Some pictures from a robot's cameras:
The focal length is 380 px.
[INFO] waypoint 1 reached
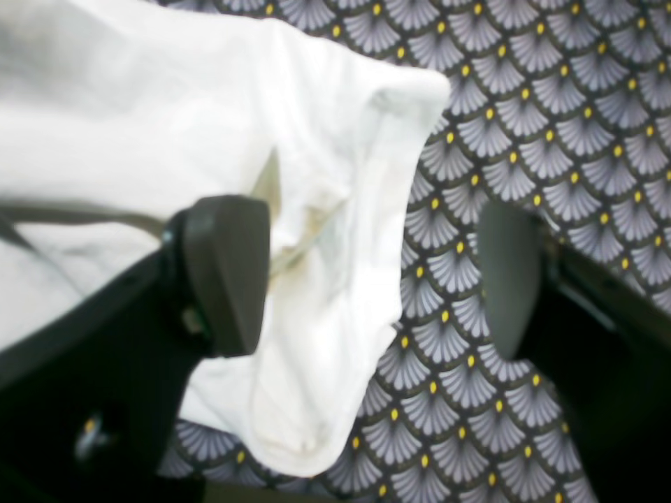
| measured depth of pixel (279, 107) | 205mm. |
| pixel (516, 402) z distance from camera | 208mm. |
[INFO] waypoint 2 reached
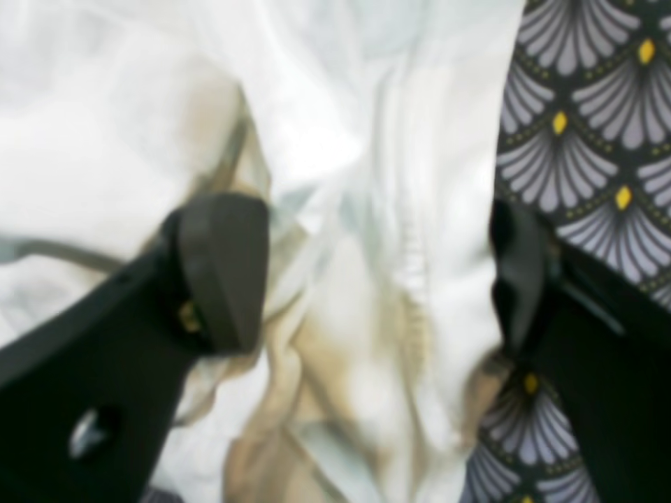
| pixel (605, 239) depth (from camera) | 103mm. |
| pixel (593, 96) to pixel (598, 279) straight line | 66mm. |
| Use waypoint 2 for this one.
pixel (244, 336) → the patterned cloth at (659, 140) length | 120mm. |
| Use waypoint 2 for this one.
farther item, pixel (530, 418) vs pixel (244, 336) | Pixel (530, 418). |
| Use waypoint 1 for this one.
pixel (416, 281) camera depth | 214mm. |
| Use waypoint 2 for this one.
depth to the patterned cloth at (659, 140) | 97mm. |
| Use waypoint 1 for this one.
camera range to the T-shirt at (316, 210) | 204mm. |
